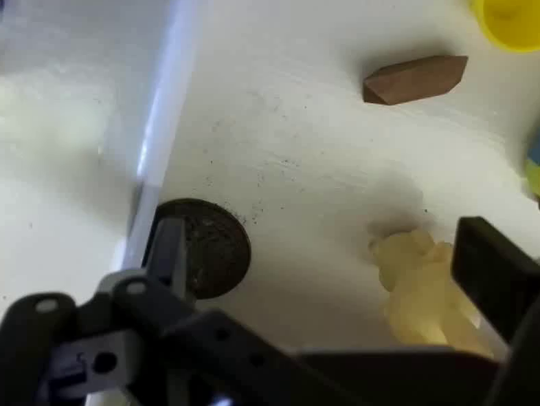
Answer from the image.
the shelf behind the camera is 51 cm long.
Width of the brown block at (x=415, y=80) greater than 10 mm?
Yes
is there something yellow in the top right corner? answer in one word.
yes
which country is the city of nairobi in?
kenya
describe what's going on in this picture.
a black gripper is reaching over a white surface with a few small items on it. there's a dark round disc with crumbs beside it, a brown angular block, a pale yellow figure and part of a yellow round thing. a raised white edge runs down the left side.
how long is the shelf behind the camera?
51 cm
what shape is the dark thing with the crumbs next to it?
round and flat, like a disc
